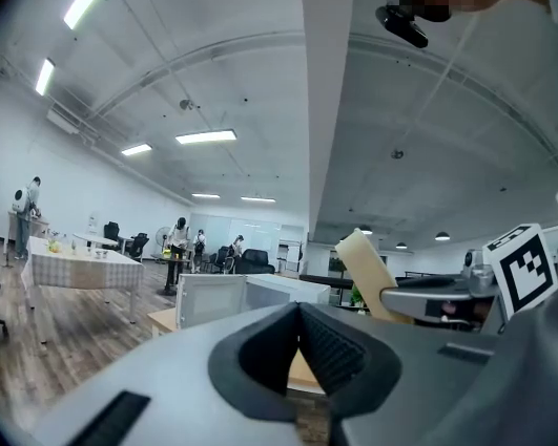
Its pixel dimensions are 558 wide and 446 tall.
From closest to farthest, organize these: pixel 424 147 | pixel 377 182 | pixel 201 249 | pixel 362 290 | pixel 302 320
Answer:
pixel 302 320, pixel 362 290, pixel 424 147, pixel 377 182, pixel 201 249

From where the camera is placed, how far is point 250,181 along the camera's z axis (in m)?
5.313

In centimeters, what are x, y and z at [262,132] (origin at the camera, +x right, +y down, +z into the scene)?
(-38.9, -195.1, 315.8)

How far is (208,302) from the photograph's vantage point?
25.32 inches

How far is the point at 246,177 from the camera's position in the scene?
5.156 meters

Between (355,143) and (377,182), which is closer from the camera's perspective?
(355,143)

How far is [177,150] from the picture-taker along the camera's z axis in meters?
3.979

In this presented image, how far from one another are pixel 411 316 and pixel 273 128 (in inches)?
139.90

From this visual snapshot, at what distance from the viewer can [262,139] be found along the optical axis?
10.981 feet

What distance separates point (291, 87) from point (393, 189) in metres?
3.479

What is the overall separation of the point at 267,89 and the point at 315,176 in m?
1.750

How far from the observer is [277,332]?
0.080 metres

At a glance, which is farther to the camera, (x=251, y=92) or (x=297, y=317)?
(x=251, y=92)

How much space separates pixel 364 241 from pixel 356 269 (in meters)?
0.039

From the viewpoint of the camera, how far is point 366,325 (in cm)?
6.5

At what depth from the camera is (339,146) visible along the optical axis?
2.767 m

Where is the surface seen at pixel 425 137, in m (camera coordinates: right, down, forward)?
(2.542, -1.538, 1.922)

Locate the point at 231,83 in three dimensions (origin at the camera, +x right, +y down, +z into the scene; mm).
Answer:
(-813, -2254, 2046)

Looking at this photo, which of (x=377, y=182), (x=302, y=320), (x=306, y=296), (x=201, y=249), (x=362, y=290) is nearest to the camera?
(x=302, y=320)

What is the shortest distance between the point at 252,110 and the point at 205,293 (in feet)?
10.234

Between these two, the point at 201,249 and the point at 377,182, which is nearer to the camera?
the point at 377,182

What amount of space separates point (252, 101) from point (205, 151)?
2.229 metres

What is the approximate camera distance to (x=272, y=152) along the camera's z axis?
3761mm
